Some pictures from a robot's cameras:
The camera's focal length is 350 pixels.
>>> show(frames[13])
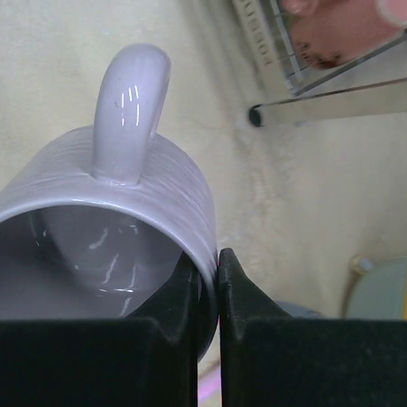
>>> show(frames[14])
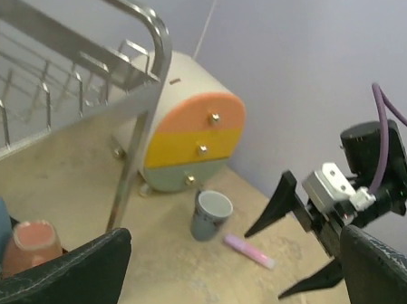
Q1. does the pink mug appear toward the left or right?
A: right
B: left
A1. B: left

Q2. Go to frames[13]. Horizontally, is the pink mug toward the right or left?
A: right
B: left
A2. A: right

